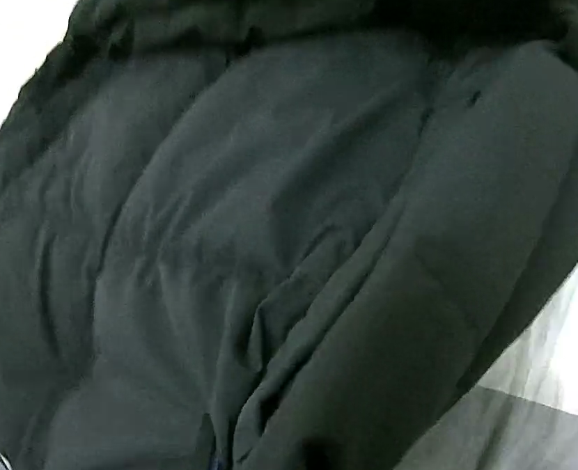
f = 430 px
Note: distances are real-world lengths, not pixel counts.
The spot at pixel <11, 440> and the spot at pixel <358, 69> sit about 317 millimeters from each other.
The depth of the spot at pixel <567, 427> is 142 millimeters.
Of the spot at pixel <292, 152> and the spot at pixel <11, 440>, the one farther from the camera is the spot at pixel <11, 440>.
Relative to the camera, the spot at pixel <14, 166> sits at a depth of 353 millimeters.
The spot at pixel <358, 69> lies at roughly 207 millimeters from the camera.
